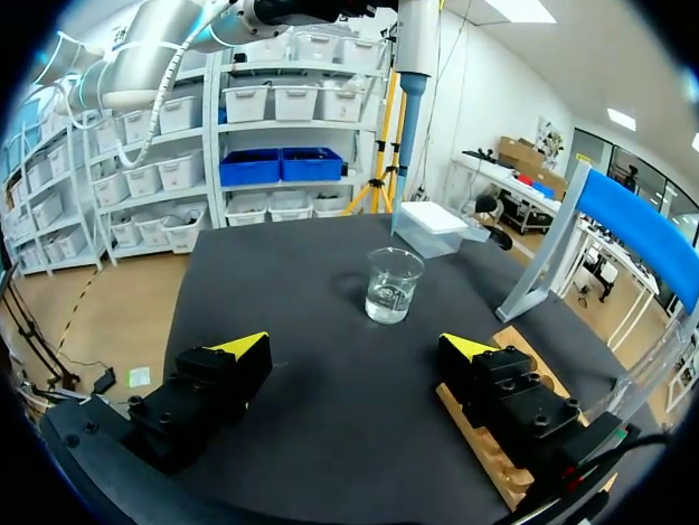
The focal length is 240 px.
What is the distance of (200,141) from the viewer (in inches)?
59.13

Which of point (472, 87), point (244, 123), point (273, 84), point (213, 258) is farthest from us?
point (472, 87)

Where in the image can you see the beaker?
(391, 283)

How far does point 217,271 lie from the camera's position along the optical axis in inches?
13.96

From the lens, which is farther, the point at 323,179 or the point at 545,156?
the point at 545,156

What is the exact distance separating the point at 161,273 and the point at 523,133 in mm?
4786

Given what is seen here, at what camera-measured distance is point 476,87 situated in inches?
76.76

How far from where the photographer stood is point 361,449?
6.62 inches

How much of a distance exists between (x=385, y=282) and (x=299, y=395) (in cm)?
15.6

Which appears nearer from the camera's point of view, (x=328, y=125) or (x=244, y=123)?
(x=244, y=123)

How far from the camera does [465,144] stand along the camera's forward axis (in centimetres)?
238.2

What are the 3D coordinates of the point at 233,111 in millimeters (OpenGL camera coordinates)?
(-730, 923, -1110)

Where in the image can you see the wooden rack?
(491, 451)

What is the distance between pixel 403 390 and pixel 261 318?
19.6 centimetres

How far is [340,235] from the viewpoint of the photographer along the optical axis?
485 millimetres

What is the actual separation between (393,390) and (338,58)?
6.009 feet

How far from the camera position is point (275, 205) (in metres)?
1.823

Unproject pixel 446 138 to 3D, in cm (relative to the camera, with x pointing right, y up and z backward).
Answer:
(110.6, 141.2, -226.2)

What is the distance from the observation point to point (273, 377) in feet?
0.733
